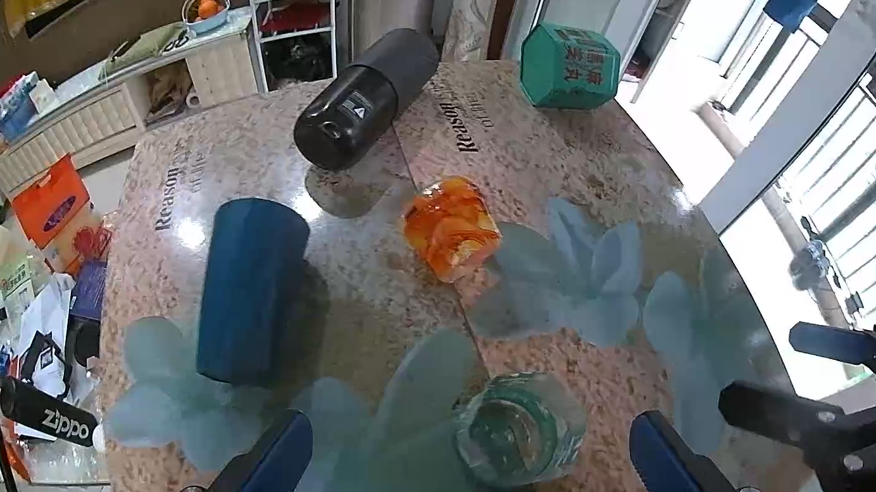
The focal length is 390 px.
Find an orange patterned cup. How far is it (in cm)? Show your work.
Pixel: (454, 229)
Endpoints: (413, 250), (487, 207)
Size in the image = √((487 - 413)² + (250 - 207)²) = 86 px
Physical size ≈ 6.2 cm
Distance from the camera = focal length · physical size / size in the image = 390 · 6.2 / 86 = 28.1 cm
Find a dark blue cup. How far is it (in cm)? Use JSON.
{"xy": [251, 289], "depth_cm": 21.7}
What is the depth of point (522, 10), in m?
1.226
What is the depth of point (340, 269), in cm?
30.0
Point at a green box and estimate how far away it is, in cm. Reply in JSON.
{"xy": [571, 67], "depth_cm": 37.2}
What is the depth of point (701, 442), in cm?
28.6
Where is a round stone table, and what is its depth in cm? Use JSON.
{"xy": [587, 162], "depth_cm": 40.9}
